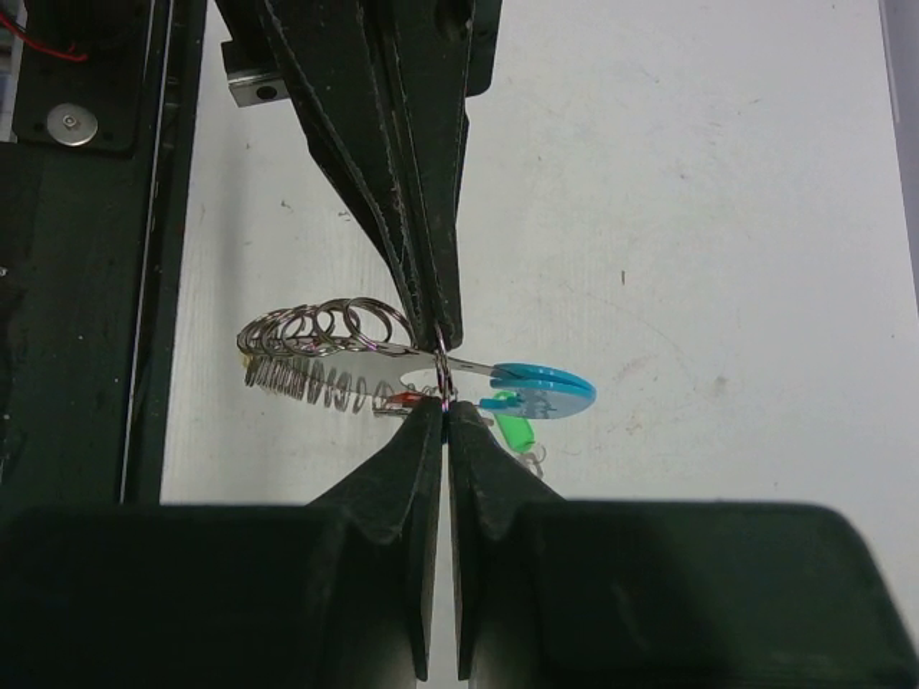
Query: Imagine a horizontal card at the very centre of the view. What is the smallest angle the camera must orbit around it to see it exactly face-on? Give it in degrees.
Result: 19
